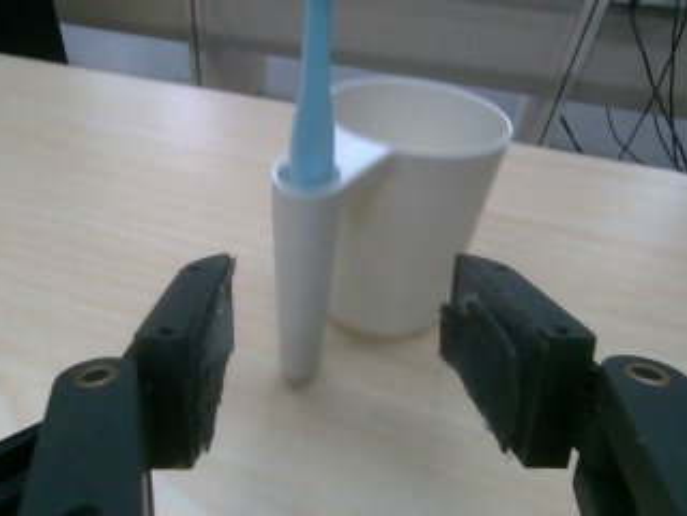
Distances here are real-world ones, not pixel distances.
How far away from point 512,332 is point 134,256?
0.222 m

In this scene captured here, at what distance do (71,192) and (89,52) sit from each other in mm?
2431

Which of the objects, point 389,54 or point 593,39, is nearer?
point 593,39

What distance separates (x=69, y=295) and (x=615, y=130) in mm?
2008

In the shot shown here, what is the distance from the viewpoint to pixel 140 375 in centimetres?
6.8

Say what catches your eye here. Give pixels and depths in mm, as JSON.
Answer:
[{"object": "light blue toothbrush", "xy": [314, 87], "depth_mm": 124}]

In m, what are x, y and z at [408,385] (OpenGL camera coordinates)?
(0.028, -0.055, -0.205)

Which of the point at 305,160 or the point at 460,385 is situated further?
the point at 460,385

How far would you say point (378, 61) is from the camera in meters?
1.441

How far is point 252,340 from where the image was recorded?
0.215 meters

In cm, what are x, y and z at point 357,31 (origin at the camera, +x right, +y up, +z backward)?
(3.9, 67.7, -139.9)

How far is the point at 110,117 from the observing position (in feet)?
1.250

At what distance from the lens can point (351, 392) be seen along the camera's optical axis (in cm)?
19.9

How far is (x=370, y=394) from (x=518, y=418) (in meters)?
0.126

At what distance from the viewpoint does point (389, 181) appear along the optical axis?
0.166 meters

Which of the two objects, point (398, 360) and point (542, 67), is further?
point (542, 67)

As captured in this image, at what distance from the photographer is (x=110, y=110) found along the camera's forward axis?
0.391m

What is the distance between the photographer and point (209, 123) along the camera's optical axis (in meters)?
0.388
